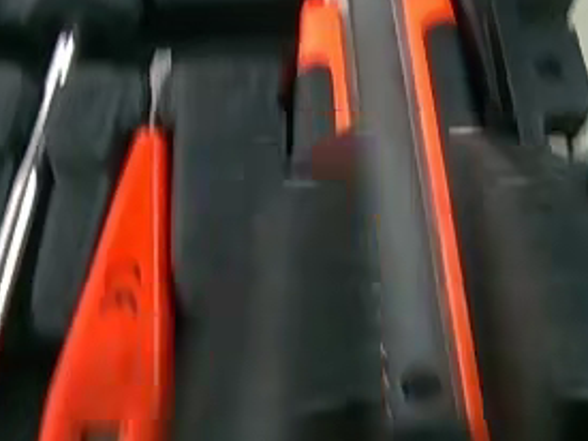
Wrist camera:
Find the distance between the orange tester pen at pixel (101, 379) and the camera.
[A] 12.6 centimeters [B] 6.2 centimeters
A
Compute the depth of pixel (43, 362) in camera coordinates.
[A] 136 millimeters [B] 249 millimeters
A
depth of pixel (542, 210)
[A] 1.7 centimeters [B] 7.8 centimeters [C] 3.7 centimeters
B
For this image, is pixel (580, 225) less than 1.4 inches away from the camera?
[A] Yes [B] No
B
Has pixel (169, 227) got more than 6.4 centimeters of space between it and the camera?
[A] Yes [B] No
A
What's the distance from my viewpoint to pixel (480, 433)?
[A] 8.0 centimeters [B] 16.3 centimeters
A
